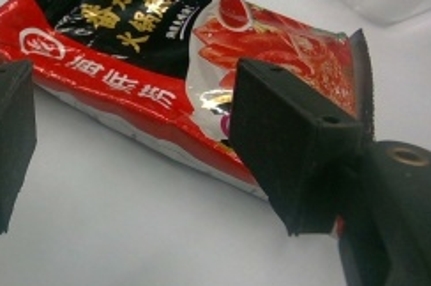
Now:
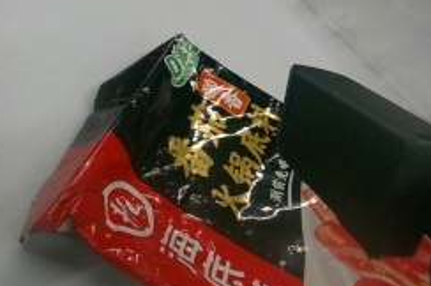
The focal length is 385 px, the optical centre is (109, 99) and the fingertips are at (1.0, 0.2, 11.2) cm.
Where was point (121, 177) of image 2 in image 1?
[37, 26]
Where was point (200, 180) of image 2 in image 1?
[108, 30]
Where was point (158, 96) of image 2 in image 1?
out of view
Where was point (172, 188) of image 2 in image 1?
[83, 36]
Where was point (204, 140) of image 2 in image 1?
[112, 5]
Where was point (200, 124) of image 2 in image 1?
out of view
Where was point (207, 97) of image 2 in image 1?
out of view
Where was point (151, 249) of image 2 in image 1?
[60, 66]
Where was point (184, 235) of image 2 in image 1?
[90, 61]
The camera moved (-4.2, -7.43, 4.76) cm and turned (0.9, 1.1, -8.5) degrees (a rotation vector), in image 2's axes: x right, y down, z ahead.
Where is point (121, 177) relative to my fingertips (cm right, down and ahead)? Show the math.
In image 1: (37, 26)
Lens distortion: small
Without the rotation = (37, 26) rotated by (-0.9, -1.1, 8.5) degrees = (41, 22)
Shift in y = 22 - 177 = -155 px
Pixels from centre = 22 - 99 = -77 px
Depth = (focal length * move down - pixels from centre * move ahead) / shift = (385 * (-7.43) - (-77) * 4.76) / (-155) = (-2860.55 - (-366.52)) / (-155) = -2494.03 / (-155) = 16.1 cm
Right of the camera = (x - centre x) * depth / focal length = (121 - 109) * 16.1 / 385 = 0.5 cm
Down from the camera = (y - centre y) * depth / focal length = (177 - 99) * 16.1 / 385 = 3.3 cm
From the fingertips = (right, down, depth) - fingertips = (0.5, 3.3, 16.1) - (1.0, 0.2, 11.2) = (-0.5, 3.1, 4.9) cm
Would closing now pinch that exact spot? no
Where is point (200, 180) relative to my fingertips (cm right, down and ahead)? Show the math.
In image 1: (108, 30)
Lens distortion: small
Without the rotation = (108, 30) rotated by (-0.9, -1.1, 8.5) degrees = (110, 36)
Shift in y = 36 - 180 = -144 px
Pixels from centre = 36 - 99 = -63 px
Depth = (focal length * move down - pixels from centre * move ahead) / shift = (385 * (-7.43) - (-63) * 4.76) / (-144) = (-2860.55 - (-299.88)) / (-144) = -2560.67 / (-144) = 17.8 cm
Right of the camera = (x - centre x) * depth / focal length = (200 - 109) * 17.8 / 385 = 4.2 cm
Down from the camera = (y - centre y) * depth / focal length = (180 - 99) * 17.8 / 385 = 3.7 cm
From the fingertips = (right, down, depth) - fingertips = (4.2, 3.7, 17.8) - (1.0, 0.2, 11.2) = (3.2, 3.5, 6.6) cm
Would closing now pinch that exact spot? no
